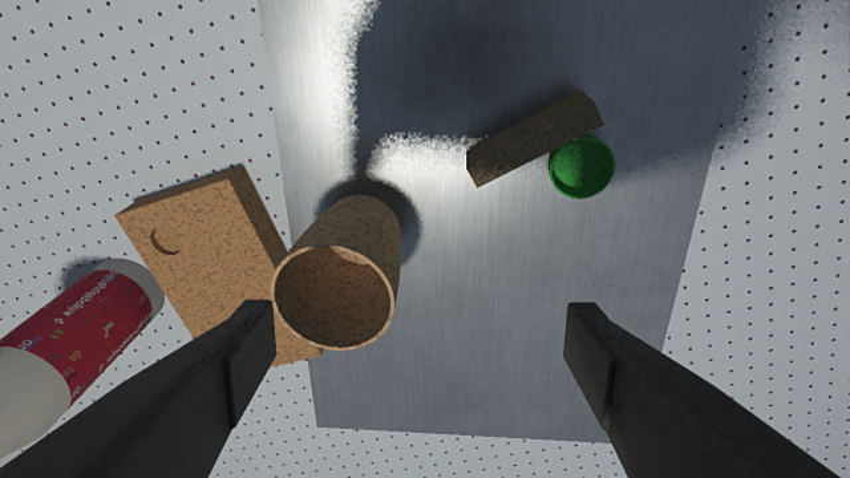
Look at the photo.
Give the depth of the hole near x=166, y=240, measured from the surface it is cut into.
About 5 mm

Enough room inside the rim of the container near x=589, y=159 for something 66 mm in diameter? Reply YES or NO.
NO

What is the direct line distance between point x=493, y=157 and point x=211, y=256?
About 170 mm

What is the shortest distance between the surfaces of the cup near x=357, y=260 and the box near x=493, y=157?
About 50 mm

